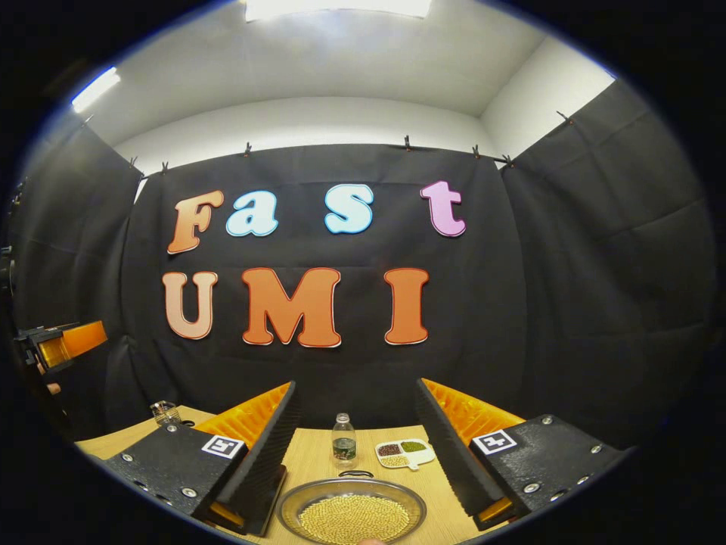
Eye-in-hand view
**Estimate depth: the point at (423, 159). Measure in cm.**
roughly 107.7 cm

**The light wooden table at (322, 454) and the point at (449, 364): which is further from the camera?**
the point at (449, 364)

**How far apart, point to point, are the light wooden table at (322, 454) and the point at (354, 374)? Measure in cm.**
roughly 35.5 cm

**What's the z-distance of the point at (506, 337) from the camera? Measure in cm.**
roughly 84.4 cm

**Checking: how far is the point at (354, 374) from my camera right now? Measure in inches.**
roughly 31.5 in

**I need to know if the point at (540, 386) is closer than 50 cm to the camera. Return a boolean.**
false

